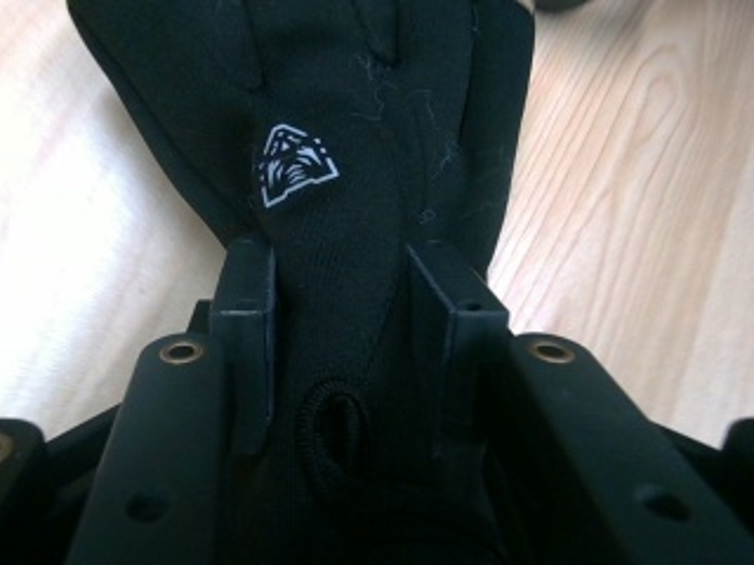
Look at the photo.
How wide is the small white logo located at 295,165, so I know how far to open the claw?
14 millimeters
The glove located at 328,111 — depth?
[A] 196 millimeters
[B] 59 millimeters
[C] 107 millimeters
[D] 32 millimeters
[C]
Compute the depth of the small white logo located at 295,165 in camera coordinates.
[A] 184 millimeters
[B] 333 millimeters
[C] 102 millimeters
[C]
